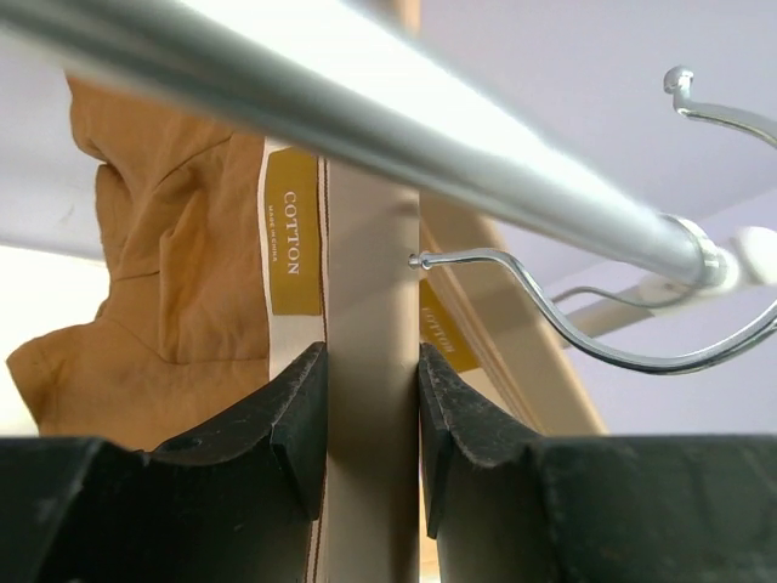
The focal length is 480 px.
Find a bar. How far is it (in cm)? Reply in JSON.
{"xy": [289, 75], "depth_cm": 5.2}
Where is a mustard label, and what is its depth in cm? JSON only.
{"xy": [441, 330], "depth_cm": 26.1}
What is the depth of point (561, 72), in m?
0.385
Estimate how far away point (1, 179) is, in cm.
34.7
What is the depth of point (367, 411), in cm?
12.4
